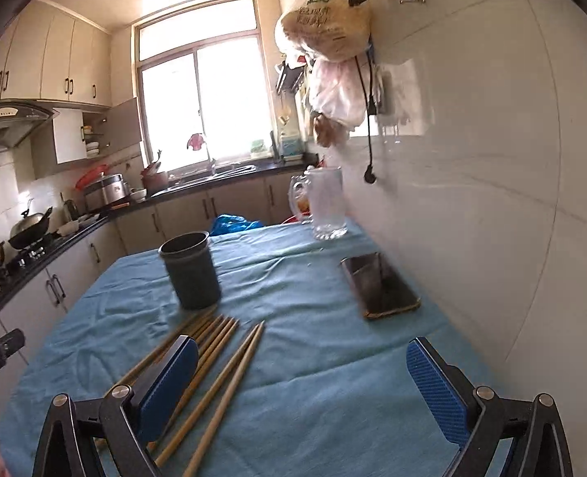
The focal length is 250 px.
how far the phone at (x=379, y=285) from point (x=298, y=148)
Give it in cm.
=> 168.3
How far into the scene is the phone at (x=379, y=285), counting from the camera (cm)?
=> 34.3
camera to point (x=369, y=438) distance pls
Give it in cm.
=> 14.8
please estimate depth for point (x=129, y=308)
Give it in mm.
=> 382
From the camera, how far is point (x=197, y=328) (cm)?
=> 31.3
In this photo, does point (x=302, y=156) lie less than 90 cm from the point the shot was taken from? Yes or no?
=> No
